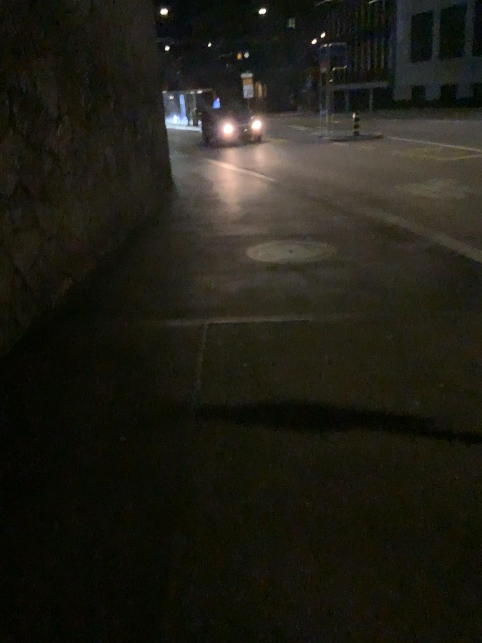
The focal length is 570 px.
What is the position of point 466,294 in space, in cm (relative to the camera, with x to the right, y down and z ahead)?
(180, -22, 461)

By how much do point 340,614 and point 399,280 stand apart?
3616 millimetres

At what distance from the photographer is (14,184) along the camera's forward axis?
13.4ft

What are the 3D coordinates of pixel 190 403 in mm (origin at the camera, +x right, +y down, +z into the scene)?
(-269, 442, 3080)

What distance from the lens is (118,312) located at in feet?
14.7

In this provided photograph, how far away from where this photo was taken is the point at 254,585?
6.18 ft

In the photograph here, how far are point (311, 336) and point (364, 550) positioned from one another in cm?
199

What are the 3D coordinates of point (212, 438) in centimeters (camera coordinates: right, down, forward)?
(-14, 56, 275)

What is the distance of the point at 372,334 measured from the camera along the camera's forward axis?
3900 mm

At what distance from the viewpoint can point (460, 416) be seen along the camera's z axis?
2852 mm

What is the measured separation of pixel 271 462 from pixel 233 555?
590 millimetres

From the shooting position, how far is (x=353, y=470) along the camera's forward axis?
2.47 m

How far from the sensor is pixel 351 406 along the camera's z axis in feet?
9.82

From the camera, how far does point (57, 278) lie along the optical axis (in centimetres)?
474

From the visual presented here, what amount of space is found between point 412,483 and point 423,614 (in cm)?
68

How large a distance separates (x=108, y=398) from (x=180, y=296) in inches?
70.2

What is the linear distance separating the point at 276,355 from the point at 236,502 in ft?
4.75

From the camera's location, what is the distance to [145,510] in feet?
7.40
